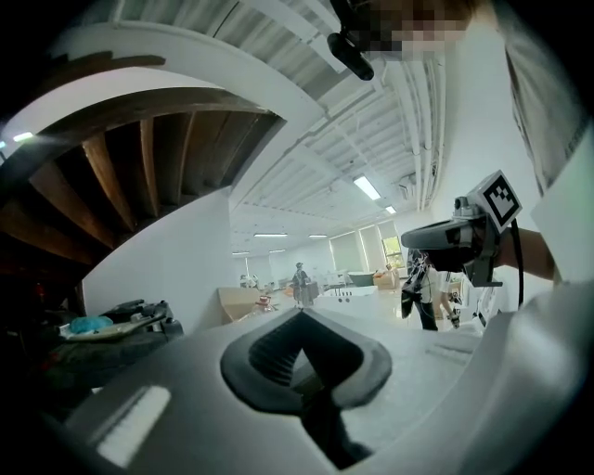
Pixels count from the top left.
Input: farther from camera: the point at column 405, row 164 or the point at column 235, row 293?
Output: My answer is the point at column 405, row 164.
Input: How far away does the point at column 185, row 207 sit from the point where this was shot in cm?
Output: 131 centimetres.
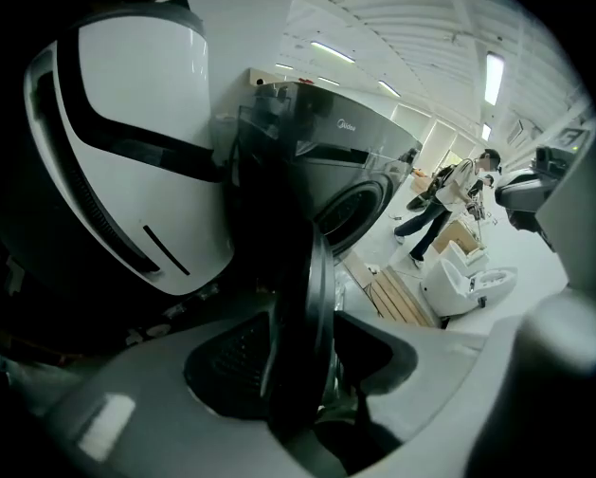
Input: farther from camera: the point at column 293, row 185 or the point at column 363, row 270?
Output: My answer is the point at column 363, row 270.
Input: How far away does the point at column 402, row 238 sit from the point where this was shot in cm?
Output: 185 centimetres.
